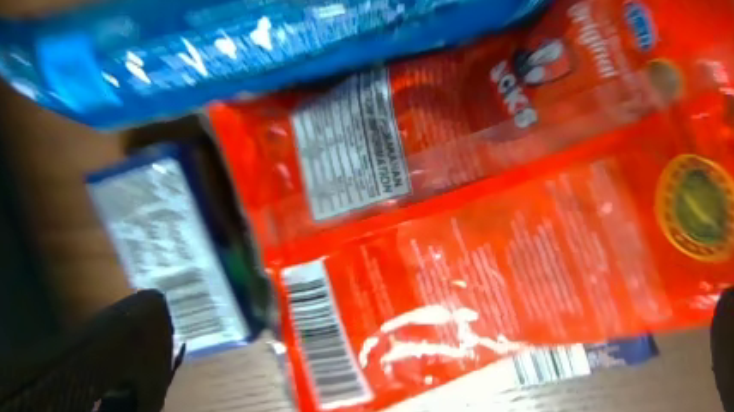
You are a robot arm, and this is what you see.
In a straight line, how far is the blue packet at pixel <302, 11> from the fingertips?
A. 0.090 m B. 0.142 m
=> A.
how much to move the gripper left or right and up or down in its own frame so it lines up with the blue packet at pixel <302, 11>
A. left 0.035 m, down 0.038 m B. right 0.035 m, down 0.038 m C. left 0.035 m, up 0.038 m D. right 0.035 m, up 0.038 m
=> C.
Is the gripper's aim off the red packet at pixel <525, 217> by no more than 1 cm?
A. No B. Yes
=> A.
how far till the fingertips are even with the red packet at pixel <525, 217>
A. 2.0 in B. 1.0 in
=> A.
